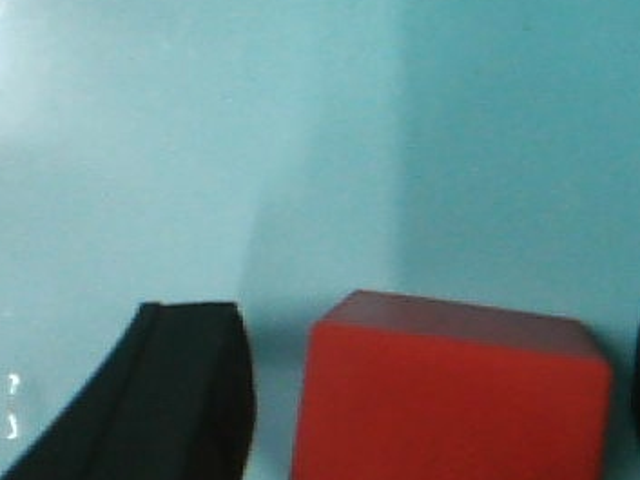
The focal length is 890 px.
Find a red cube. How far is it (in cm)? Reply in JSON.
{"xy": [445, 455], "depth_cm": 10.4}
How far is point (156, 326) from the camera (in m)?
0.11
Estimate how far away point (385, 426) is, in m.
0.10
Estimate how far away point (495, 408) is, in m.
0.10
